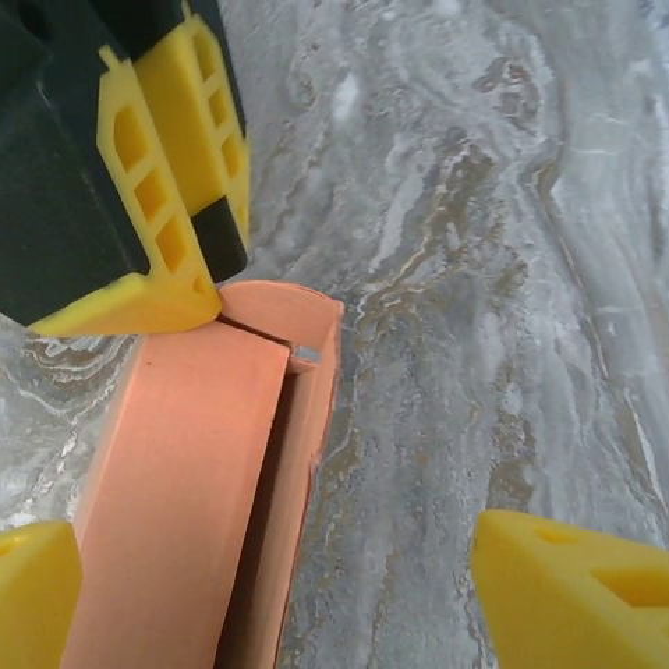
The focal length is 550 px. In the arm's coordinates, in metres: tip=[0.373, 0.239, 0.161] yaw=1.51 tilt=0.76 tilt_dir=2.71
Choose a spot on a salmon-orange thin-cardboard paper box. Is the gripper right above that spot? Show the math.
Salmon-orange thin-cardboard paper box: pixel (193, 505)
Where the gripper would land: (219, 523)
Error right in the image ≈ -0.006 m
Error up in the image ≈ 0.005 m
Image right, in the arm's axes = (cos(yaw), sin(yaw)) = (cos(1.51), sin(1.51)) = (0.061, 0.998)
Image up, in the arm's axes = (-sin(yaw), cos(yaw)) = (-0.998, 0.061)
Move = error right × image right + error up × image up = -0.006 × (0.061, 0.998) + 0.005 × (-0.998, 0.061) = (-0.005, -0.006) m
Goal = tip + move = (0.373, 0.239) + (-0.005, -0.006) = (0.368, 0.233) m
Length of the move = √((-0.005)² + (-0.006)²) = 0.008 m
Lined up (within 0.02 m)? 0.008 < 0.02, so yes
